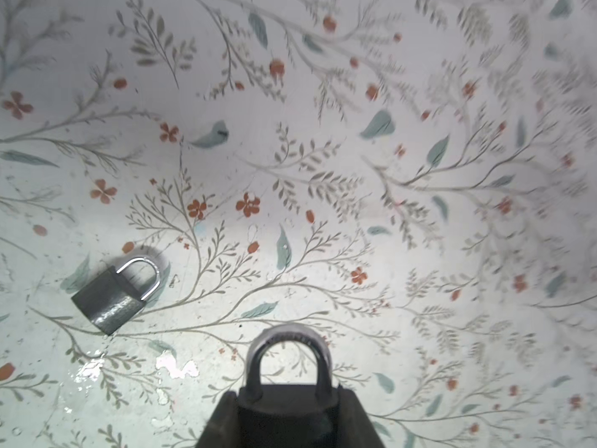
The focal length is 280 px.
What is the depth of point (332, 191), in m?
0.22
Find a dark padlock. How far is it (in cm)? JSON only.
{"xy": [287, 416], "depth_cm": 7.8}
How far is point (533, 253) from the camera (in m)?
0.28
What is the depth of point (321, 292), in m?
0.23
